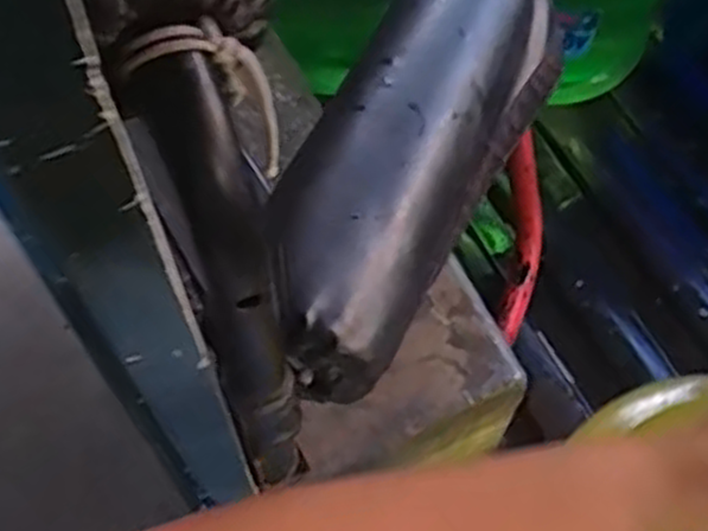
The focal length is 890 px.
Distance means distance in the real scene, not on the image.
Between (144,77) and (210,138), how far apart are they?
33 millimetres

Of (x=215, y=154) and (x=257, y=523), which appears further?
(x=215, y=154)

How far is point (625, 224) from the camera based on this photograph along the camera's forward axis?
3.613 feet

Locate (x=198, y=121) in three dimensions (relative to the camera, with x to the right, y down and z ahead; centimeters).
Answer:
(-5.6, -5.3, 32.7)

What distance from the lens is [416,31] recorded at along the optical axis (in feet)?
2.030

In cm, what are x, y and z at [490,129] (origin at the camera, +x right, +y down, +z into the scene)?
(9.6, -9.6, 62.1)

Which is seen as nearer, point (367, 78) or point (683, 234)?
point (367, 78)

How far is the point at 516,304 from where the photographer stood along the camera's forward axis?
0.950m

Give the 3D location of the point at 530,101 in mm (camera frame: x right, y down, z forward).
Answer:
(134, -124, 666)

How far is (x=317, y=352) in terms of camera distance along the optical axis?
48.7cm

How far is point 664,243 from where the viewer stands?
1069 mm

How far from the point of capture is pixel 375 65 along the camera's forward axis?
1.952ft

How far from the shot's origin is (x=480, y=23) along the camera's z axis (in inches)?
25.35

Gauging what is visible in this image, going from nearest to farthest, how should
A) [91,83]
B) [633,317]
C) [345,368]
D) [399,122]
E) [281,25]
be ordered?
1. [91,83]
2. [345,368]
3. [399,122]
4. [633,317]
5. [281,25]

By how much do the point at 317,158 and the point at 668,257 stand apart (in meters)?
0.640

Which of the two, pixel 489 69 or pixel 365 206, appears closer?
pixel 365 206

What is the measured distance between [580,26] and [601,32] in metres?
0.043

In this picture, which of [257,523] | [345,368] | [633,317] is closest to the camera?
[257,523]

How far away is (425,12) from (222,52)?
0.336 m

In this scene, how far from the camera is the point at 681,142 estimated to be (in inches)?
42.04

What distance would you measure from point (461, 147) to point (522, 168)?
1.052 feet

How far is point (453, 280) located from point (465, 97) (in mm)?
148

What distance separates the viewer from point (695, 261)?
3.418ft
